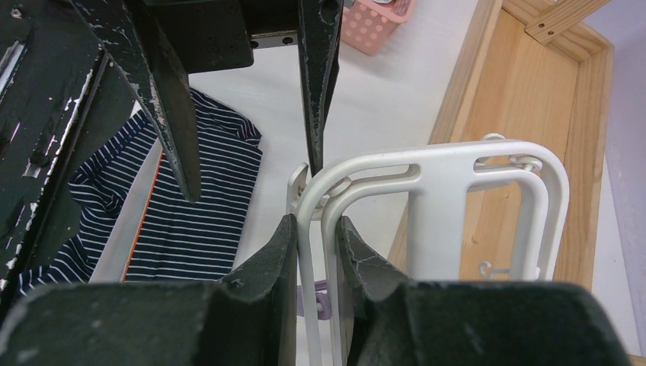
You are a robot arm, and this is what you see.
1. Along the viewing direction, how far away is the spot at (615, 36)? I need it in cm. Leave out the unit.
56.9
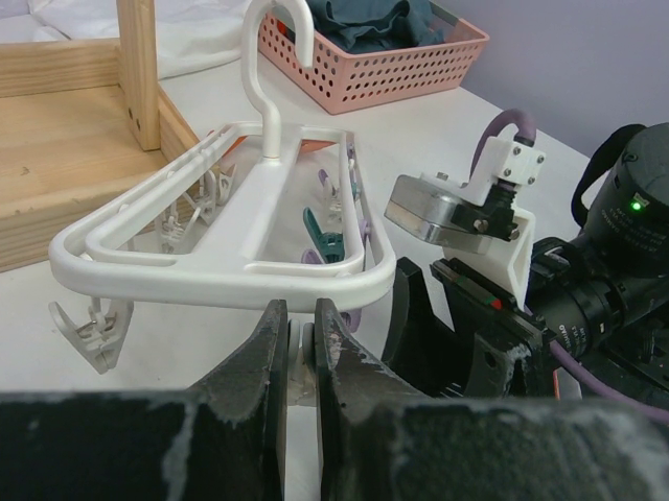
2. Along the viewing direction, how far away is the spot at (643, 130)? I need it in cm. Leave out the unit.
21.3
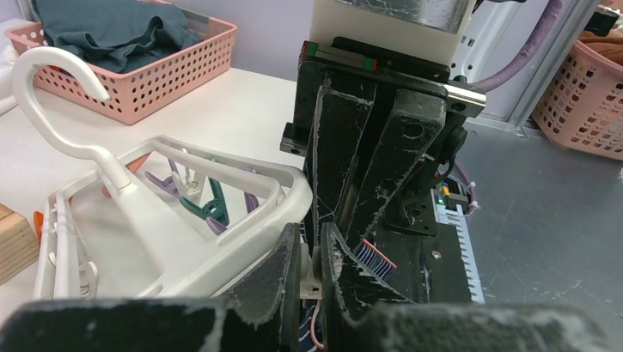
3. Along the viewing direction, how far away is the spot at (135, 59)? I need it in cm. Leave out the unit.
57.9
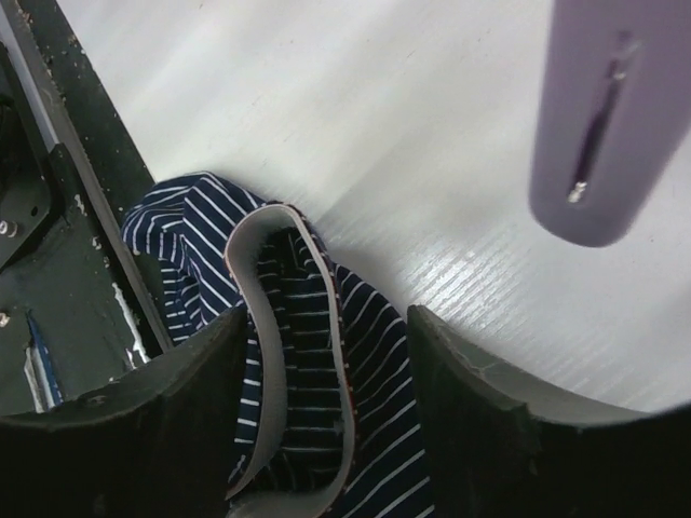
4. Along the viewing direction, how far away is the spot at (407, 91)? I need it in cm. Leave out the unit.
18.7
